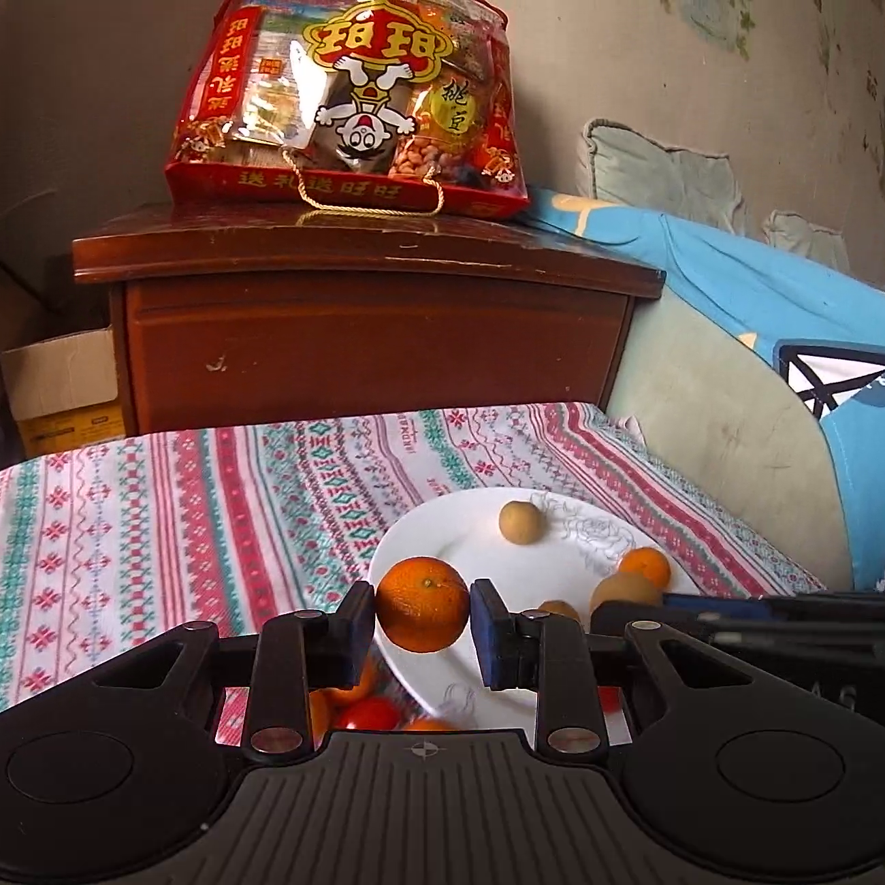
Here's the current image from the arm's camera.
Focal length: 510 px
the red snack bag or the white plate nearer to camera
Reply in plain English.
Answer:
The white plate is closest.
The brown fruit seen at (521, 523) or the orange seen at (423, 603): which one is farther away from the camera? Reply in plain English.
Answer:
The brown fruit is further away.
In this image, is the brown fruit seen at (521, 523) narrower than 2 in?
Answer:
yes
